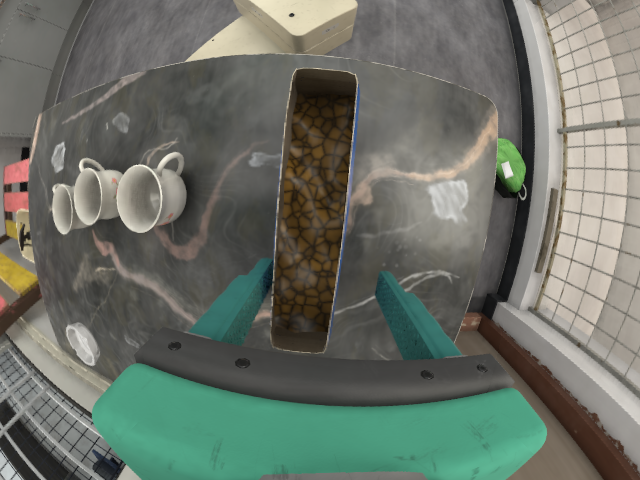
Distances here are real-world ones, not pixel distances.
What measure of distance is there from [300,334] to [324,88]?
8.39 inches

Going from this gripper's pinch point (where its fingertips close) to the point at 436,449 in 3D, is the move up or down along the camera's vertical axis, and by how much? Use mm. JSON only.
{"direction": "down", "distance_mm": 16}

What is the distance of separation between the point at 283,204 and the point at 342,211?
0.052m

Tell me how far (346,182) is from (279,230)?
6.9cm

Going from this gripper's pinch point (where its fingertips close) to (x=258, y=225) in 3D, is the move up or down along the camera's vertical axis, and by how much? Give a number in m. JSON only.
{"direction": "up", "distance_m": 0.049}

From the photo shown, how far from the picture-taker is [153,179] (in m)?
0.238

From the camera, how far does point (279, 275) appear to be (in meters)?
0.201

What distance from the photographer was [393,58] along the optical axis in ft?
2.821

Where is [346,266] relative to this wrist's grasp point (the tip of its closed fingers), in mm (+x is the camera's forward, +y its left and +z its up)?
(67, -26, 3)

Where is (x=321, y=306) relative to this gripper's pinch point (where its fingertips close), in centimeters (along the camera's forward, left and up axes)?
(0.2, 0.3, -2.6)

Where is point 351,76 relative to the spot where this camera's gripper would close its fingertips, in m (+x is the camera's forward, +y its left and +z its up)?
(-0.070, -0.017, 0.142)

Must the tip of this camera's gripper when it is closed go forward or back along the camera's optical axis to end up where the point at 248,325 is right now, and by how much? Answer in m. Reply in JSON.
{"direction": "back", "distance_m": 0.073}

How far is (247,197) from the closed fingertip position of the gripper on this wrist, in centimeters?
12.7

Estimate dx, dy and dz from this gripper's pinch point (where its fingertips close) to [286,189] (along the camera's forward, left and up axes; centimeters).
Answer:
(-1.0, 3.2, 7.4)

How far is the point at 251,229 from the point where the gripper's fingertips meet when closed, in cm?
11.0

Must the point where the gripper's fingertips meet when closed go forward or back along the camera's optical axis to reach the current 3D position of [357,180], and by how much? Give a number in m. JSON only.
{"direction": "forward", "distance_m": 0.046}

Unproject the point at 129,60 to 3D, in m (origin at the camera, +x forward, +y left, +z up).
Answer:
(0.827, 1.128, 1.063)

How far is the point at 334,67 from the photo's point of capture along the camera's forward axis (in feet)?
0.736

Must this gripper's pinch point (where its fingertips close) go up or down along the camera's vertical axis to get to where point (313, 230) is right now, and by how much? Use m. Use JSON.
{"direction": "up", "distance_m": 0.040}

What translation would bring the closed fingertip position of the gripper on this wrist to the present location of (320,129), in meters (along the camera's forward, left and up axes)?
(-0.011, 0.004, 0.128)
